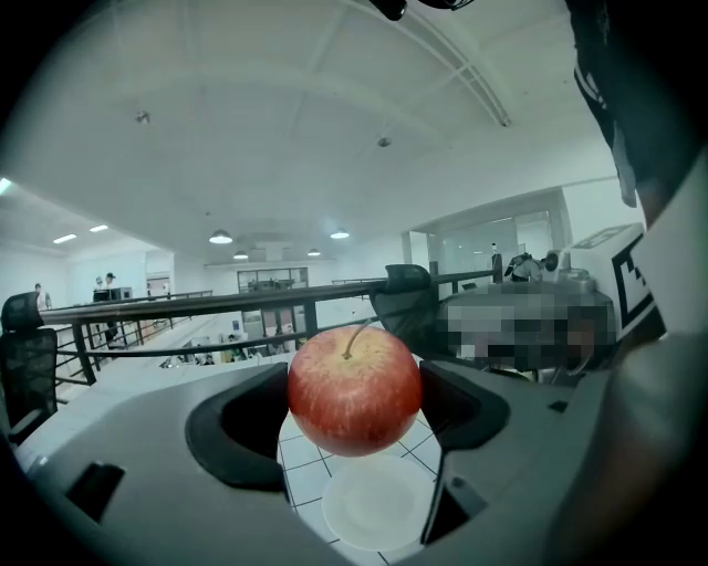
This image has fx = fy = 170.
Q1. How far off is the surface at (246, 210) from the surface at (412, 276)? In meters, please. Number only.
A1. 4.96

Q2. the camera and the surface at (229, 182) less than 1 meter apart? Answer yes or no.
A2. No

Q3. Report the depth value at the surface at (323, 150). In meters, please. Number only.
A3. 2.63

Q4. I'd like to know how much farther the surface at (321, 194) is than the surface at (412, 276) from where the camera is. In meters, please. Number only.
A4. 3.04

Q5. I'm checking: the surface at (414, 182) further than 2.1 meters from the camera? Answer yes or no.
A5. Yes

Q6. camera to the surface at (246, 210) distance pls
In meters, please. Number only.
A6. 3.98

